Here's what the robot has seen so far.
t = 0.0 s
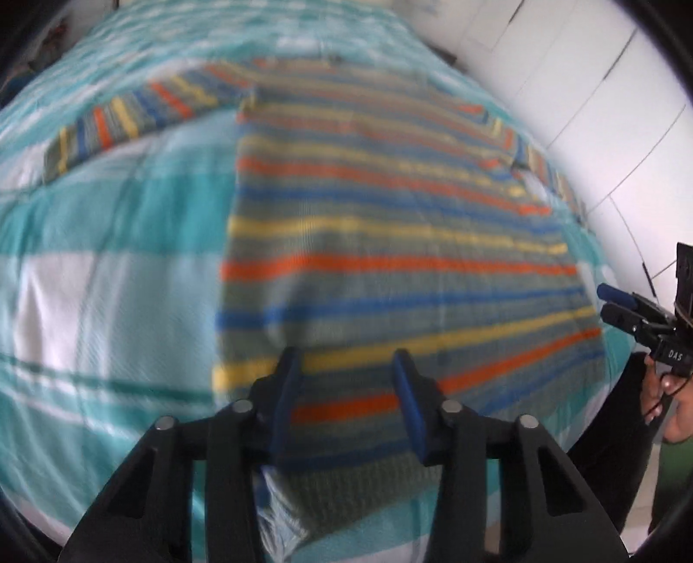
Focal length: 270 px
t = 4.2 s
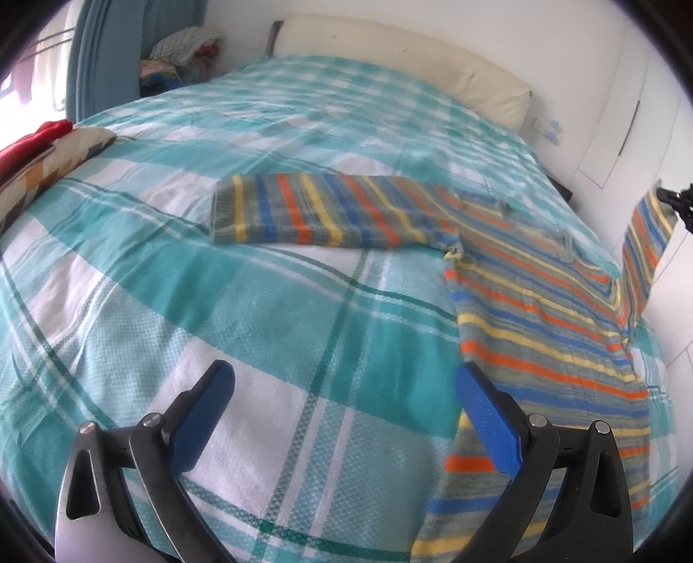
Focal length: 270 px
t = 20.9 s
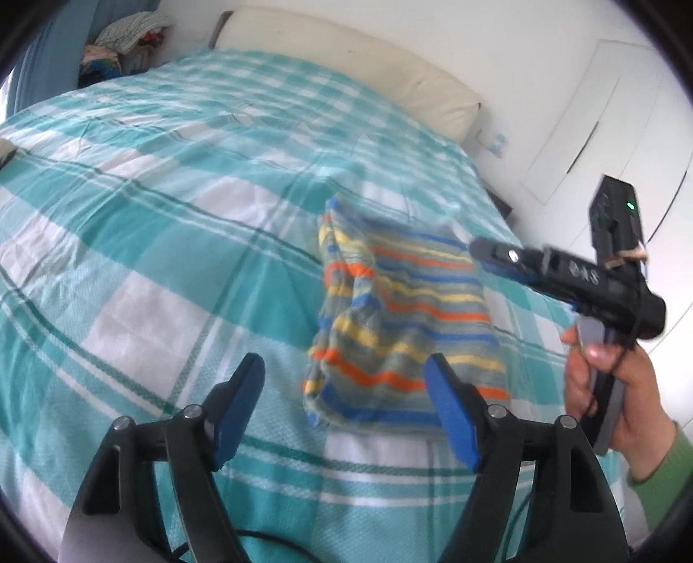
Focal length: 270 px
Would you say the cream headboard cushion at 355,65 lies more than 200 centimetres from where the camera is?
no
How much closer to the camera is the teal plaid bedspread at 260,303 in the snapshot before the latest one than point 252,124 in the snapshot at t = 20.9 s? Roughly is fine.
31 centimetres
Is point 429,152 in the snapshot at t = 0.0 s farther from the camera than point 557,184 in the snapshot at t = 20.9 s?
no
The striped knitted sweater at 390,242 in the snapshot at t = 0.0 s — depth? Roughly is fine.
17 centimetres
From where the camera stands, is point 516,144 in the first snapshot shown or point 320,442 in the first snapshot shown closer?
point 320,442 in the first snapshot shown
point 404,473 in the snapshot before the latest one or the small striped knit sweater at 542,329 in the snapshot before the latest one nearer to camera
point 404,473 in the snapshot before the latest one
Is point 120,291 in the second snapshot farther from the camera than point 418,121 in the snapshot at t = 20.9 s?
no
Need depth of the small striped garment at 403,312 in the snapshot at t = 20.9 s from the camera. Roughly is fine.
23 centimetres
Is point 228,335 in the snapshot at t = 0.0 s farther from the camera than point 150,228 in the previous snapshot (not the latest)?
no
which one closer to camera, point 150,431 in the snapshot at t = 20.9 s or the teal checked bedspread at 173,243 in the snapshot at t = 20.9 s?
point 150,431 in the snapshot at t = 20.9 s
